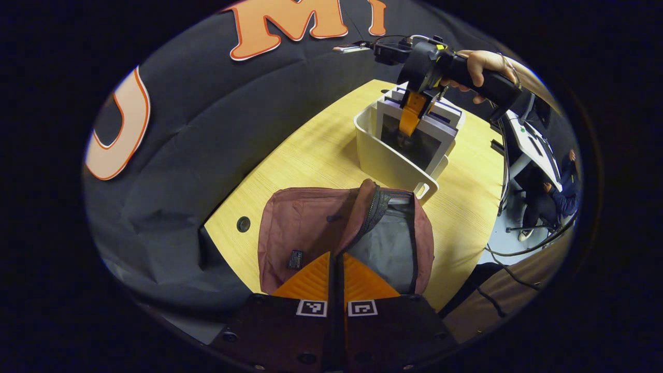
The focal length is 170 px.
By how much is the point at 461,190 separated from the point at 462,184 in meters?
0.027

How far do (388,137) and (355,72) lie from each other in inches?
19.58

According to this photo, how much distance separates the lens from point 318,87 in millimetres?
447

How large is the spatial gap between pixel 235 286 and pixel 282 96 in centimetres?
68.1

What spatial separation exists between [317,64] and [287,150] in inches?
13.00

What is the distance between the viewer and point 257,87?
0.285 meters

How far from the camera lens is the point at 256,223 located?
41.7 cm

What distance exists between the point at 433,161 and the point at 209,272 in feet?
2.307

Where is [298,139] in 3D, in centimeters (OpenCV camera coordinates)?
(-11.1, -19.5, 52.8)

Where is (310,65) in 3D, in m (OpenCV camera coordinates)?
(-0.058, -0.394, 0.333)

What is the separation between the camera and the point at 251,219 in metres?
0.424

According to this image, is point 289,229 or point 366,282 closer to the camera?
point 366,282

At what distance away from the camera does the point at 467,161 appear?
1.357 feet

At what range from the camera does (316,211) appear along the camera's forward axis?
1.195 ft

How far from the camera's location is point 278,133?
0.476 metres

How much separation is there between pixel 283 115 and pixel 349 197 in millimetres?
332

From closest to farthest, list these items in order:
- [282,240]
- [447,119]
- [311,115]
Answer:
1. [447,119]
2. [282,240]
3. [311,115]

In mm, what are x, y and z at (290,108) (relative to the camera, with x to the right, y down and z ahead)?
(-121, -278, 434)

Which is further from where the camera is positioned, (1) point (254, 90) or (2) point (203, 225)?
(2) point (203, 225)

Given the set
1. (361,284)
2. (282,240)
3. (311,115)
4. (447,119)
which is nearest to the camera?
(361,284)

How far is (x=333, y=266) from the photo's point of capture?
0.118 meters

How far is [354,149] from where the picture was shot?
491 millimetres

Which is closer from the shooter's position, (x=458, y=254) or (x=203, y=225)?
(x=458, y=254)
